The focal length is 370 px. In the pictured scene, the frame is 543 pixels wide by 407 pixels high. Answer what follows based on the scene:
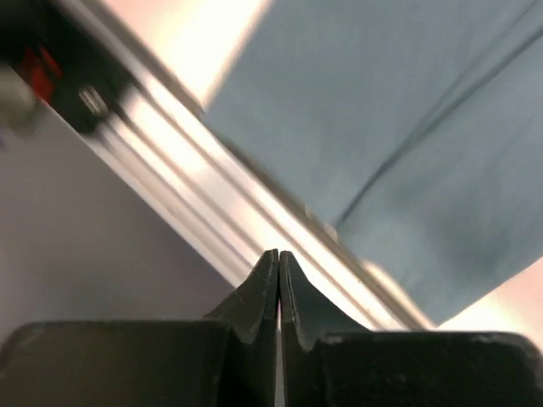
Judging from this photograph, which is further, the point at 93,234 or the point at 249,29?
the point at 93,234

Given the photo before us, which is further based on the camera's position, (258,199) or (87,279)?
(87,279)

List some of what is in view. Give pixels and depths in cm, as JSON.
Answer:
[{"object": "rail", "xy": [247, 217], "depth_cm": 31.3}, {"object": "hem", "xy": [298, 186], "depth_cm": 29.2}]

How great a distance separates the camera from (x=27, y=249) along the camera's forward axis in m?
0.411

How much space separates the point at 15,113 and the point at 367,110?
0.320 meters

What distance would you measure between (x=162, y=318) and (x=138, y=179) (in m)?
0.151

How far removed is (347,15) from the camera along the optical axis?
243mm

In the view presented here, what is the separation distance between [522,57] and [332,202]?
15.3 cm

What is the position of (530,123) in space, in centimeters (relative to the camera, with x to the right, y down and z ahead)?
(16.5, -5.1, 23.0)

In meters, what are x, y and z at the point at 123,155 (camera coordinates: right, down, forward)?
(-0.131, -0.043, 0.333)

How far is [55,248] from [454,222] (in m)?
0.393

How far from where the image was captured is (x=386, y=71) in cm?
24.6

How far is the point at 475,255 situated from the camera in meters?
0.267

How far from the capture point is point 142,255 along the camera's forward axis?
366 mm

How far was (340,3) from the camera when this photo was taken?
0.242 metres

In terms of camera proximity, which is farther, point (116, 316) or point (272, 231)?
point (116, 316)

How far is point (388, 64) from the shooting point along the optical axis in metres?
0.245

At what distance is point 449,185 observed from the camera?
0.843 ft
